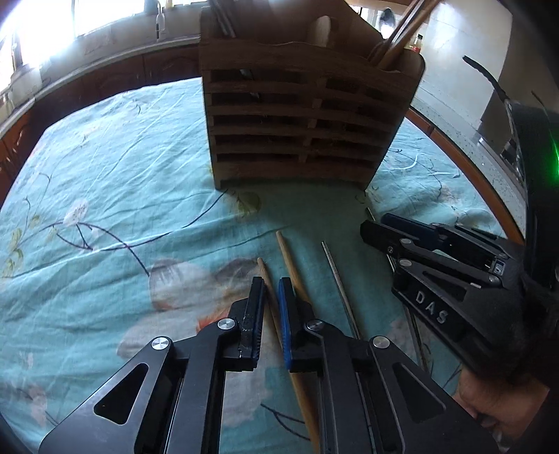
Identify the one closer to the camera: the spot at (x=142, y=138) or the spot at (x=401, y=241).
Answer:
the spot at (x=401, y=241)
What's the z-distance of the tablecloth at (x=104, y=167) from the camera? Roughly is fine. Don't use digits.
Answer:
seventeen centimetres
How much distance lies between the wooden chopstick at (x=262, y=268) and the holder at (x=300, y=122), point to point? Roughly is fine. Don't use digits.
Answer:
ten centimetres
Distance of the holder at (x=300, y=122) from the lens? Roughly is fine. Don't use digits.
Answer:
thirteen centimetres
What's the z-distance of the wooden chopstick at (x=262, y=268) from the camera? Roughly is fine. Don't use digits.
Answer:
thirteen centimetres
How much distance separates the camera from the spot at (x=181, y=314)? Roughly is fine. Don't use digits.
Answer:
eleven centimetres
